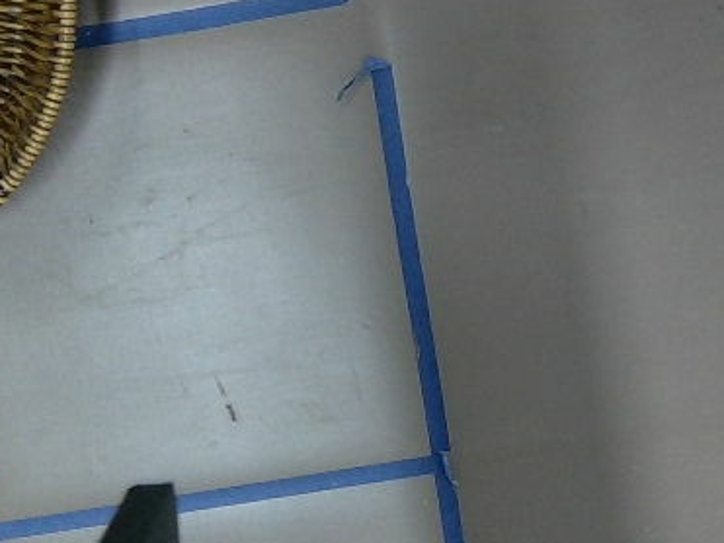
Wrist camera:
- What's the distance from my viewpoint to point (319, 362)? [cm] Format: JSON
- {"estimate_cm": 45.4}
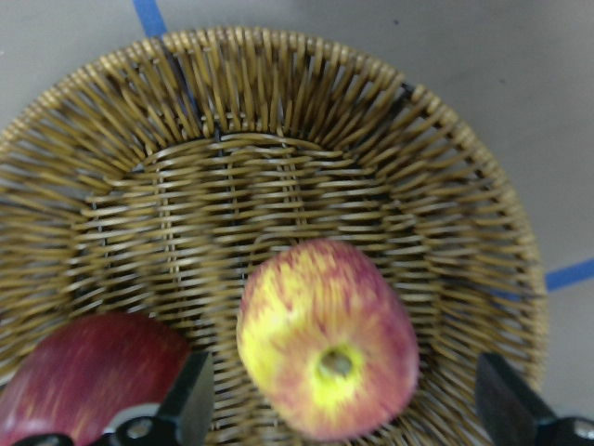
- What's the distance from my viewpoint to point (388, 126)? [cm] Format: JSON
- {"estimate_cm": 18.4}
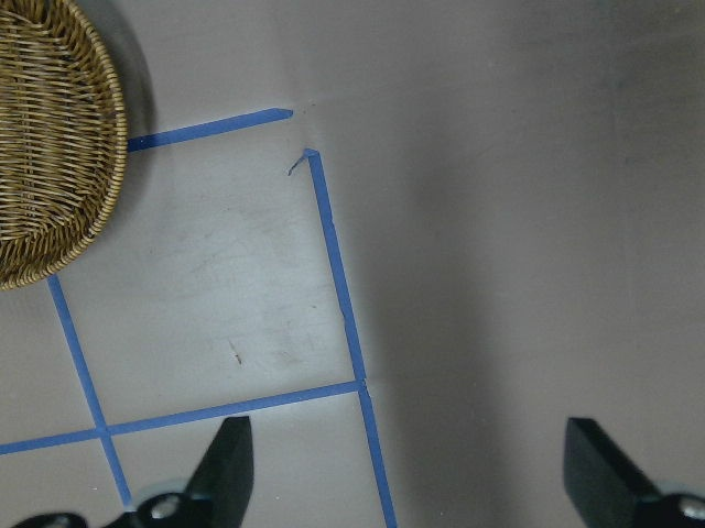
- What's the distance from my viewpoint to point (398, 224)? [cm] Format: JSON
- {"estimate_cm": 41.4}
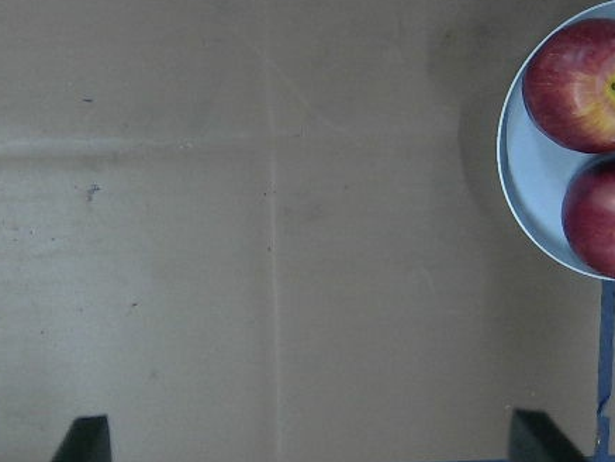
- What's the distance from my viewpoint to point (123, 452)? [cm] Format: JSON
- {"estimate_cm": 46.5}
